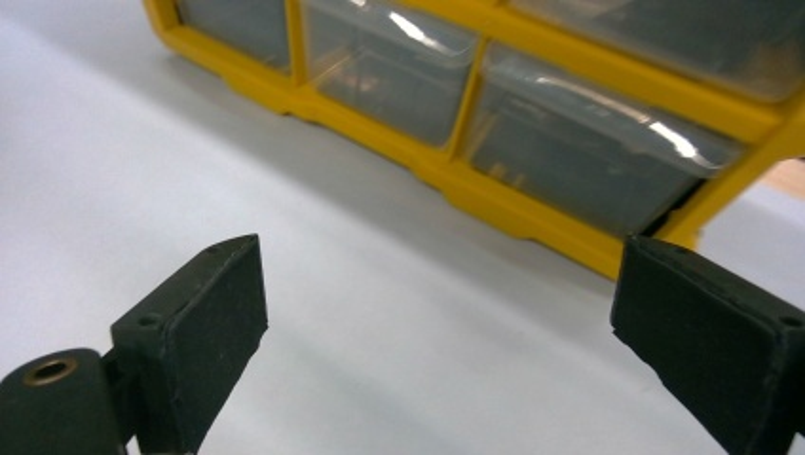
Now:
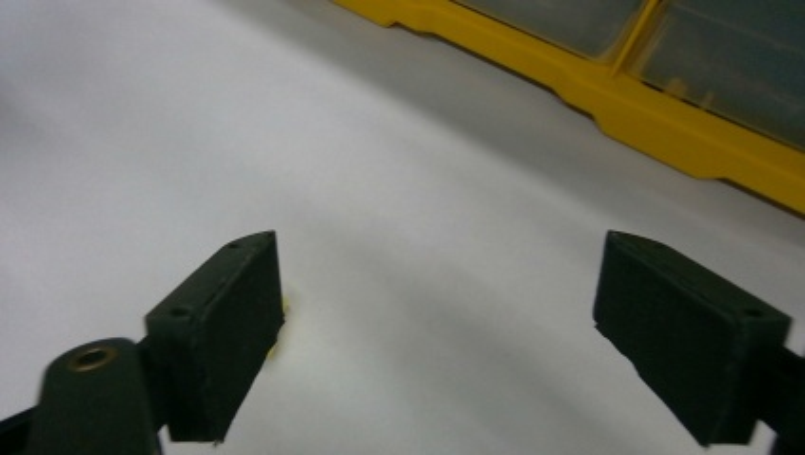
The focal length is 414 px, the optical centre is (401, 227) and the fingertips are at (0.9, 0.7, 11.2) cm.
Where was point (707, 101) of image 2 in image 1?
[518, 182]
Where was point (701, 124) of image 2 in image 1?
[514, 200]
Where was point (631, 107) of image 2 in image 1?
[464, 185]
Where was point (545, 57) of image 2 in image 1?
[401, 146]
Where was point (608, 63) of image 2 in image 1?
[445, 152]
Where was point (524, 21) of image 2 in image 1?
[385, 119]
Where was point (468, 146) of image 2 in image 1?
[342, 215]
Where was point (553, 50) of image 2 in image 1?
[407, 141]
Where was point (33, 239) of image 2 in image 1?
out of view
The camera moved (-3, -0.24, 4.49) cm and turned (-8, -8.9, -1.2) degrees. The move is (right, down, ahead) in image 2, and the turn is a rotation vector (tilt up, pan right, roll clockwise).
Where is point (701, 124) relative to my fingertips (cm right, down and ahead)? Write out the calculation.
In image 1: (514, 200)
Lens distortion: small
Corrected for the turn = (514, 200) rotated by (8, 8.9, 1.2) degrees = (591, 141)
Parallax in x = 591 - 701 = -110 px
Pixels from centre = 591 - 401 = 190 px
Depth = (focal length * move right - pixels from centre * move ahead) / parallax = (414 * (-3) - 190 * 4.49) / (-110) = (-1242 - 853.1) / (-110) = -2095.1 / (-110) = 19.0 cm
Right of the camera ≈ 13.9 cm
Down from the camera ≈ -4.8 cm
From the fingertips = (right, down, depth) - fingertips = (13.9, -4.8, 19.0) - (0.9, 0.7, 11.2) = (13.0, -5.5, 7.8) cm
Is that point where the fingertips would close? no
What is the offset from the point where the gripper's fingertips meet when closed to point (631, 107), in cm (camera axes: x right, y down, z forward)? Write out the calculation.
In image 1: (464, 185)
Lens distortion: small
Corrected for the turn = (464, 185) rotated by (8, 8.9, 1.2) degrees = (536, 125)
Parallax in x = 536 - 631 = -95 px
Pixels from centre = 536 - 401 = 135 px
Depth = (focal length * move right - pixels from centre * move ahead) / parallax = (414 * (-3) - 135 * 4.49) / (-95) = (-1242 - 606.15) / (-95) = -1848.15 / (-95) = 19.5 cm
Right of the camera = (x - centre x) * depth / focal length = (631 - 401) * 19.5 / 414 = 10.8 cm
Down from the camera = (y - centre y) * depth / focal length = (107 - 227) * 19.5 / 414 = -5.7 cm
From the fingertips = (right, down, depth) - fingertips = (10.8, -5.7, 19.5) - (0.9, 0.7, 11.2) = (9.9, -6.4, 8.3) cm
Is that point where the fingertips would close? no
